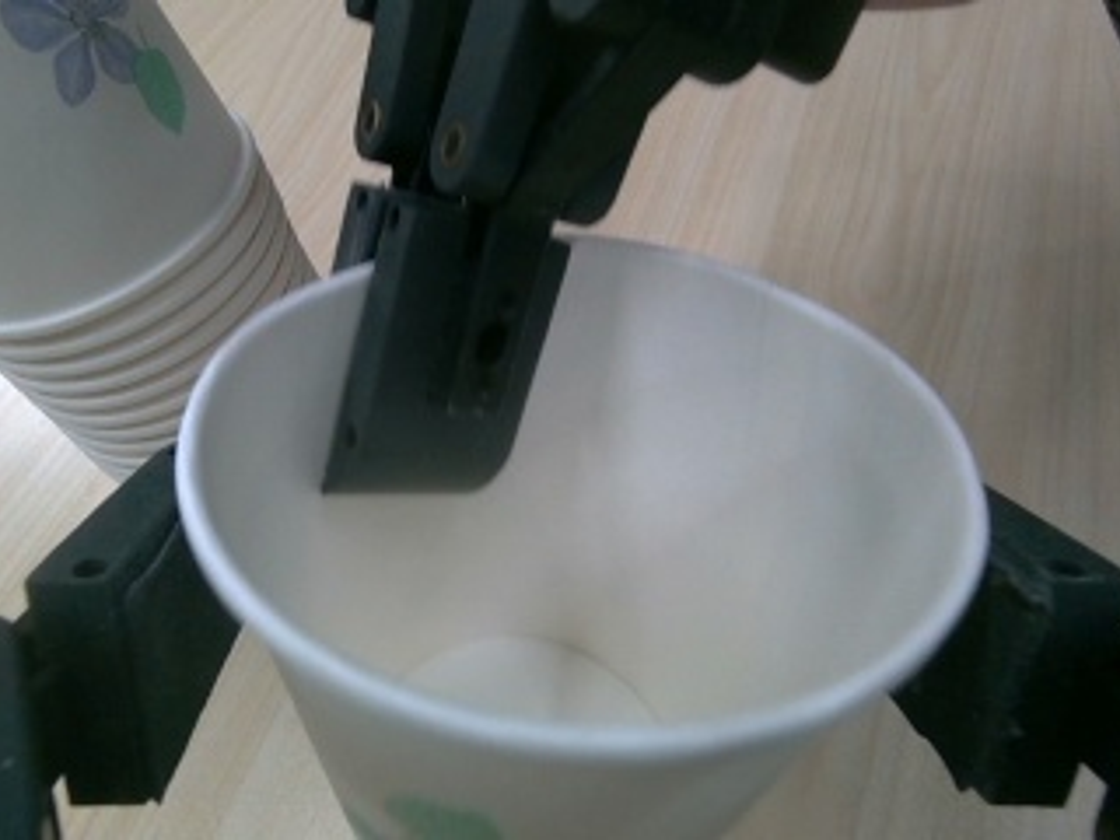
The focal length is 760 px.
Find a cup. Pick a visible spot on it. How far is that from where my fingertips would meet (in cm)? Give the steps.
Where the fingertips would meet: pixel (520, 471), depth ≈ 11.4 cm
Cup: pixel (691, 526), depth ≈ 9.9 cm
Forward = object depth − fingertip depth = 9.9 − 11.4 = -1.5 cm
Right of the fingertips ≈ 2.1 cm
Down from the fingertips ≈ 0.6 cm
Total distance = √(forward² + right² + down²) = √((-1.5)² + 2.1² + 0.6²) = 2.6 cm
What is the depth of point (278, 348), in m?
0.076
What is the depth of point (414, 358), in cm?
8.0
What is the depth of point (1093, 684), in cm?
6.5
